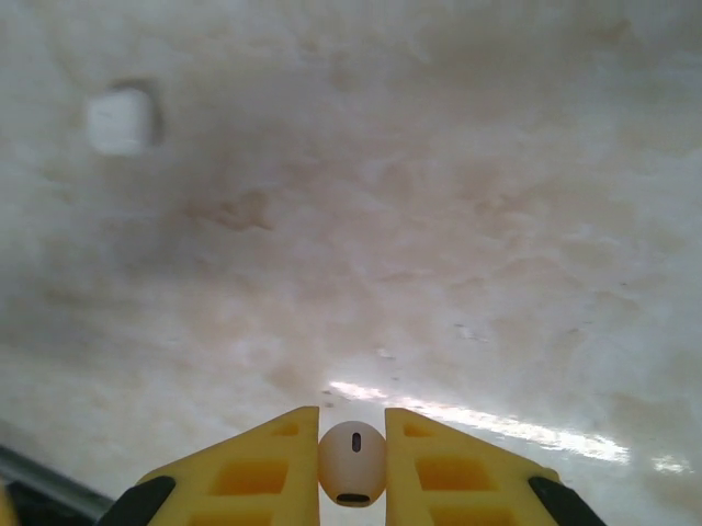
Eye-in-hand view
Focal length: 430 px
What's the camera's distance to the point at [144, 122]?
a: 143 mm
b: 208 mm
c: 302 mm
c: 302 mm
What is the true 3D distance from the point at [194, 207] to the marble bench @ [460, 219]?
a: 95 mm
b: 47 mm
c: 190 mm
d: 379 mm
c: 190 mm
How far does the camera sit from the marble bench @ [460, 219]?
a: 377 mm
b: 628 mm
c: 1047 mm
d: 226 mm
d: 226 mm
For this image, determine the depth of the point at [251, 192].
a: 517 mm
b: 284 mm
b: 284 mm
